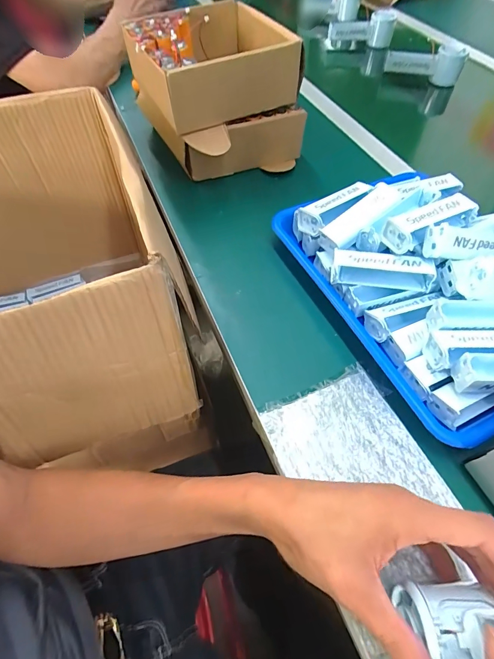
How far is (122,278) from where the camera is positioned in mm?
305

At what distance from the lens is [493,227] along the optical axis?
0.385 metres

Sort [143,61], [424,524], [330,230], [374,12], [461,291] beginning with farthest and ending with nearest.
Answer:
[374,12] > [143,61] > [330,230] > [461,291] > [424,524]

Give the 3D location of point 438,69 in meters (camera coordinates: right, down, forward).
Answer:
(0.377, -0.512, 0.707)

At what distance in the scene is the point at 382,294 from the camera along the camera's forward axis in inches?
15.07

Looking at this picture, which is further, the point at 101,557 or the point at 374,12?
the point at 374,12

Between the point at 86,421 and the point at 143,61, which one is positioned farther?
the point at 143,61

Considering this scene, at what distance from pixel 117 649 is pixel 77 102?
25.56 inches

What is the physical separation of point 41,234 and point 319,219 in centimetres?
50.3

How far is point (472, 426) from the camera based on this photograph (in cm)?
31.2

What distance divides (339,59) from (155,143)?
0.625 metres

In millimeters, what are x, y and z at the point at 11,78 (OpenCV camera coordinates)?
(-428, -454, 651)

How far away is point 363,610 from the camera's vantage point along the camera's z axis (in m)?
0.209

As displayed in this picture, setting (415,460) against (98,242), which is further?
(98,242)

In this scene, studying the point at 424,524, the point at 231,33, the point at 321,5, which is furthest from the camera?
the point at 321,5

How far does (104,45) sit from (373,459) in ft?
2.932

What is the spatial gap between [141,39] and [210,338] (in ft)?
2.785

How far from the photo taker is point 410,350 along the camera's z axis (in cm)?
34.8

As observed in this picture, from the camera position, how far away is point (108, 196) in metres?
0.629

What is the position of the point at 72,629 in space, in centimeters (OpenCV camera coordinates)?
(-16.2, 27.7, 33.2)

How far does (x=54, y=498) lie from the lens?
0.963ft

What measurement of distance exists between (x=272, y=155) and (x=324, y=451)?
0.437m

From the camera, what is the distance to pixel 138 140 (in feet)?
2.110
